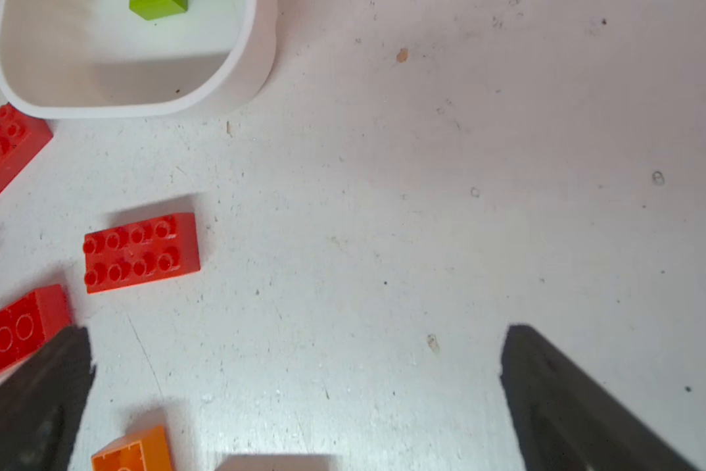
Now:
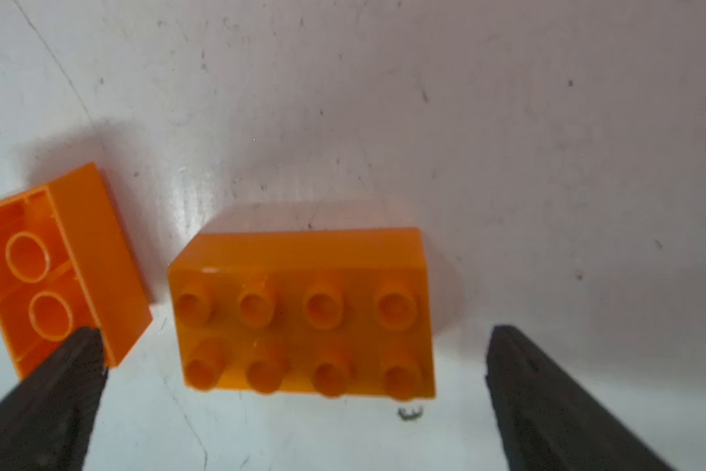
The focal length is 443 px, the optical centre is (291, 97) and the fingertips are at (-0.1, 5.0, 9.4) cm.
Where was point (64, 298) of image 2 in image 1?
out of view
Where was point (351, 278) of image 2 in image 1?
out of view
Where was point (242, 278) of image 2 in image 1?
out of view
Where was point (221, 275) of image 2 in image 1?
out of view
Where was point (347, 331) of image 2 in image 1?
out of view
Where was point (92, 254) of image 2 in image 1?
out of view
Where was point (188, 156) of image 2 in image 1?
[211, 422]
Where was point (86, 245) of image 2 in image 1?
out of view
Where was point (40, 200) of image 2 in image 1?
[135, 448]
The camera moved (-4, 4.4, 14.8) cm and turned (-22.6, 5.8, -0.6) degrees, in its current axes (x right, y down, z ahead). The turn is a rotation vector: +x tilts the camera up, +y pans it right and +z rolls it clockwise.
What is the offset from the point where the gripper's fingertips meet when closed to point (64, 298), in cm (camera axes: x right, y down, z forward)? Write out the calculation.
In image 1: out of view, so can't triangulate
Depth ≈ 11.5 cm
Right of the camera ≈ -5.9 cm
Down from the camera ≈ 4.9 cm
Offset = (right, down, depth) − fingertips = (-5.9, 4.9, 11.5) − (-0.1, 5.0, 9.4) = (-5.8, -0.1, 2.1) cm
If I closed now, would that point be between the fingertips? no
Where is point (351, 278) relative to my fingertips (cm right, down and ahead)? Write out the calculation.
In image 1: out of view, so can't triangulate
Depth ≈ 10.1 cm
Right of the camera ≈ 1.4 cm
Down from the camera ≈ 3.9 cm
Offset = (right, down, depth) − fingertips = (1.4, 3.9, 10.1) − (-0.1, 5.0, 9.4) = (1.5, -1.1, 0.7) cm
If I closed now, would that point be between the fingertips? maybe
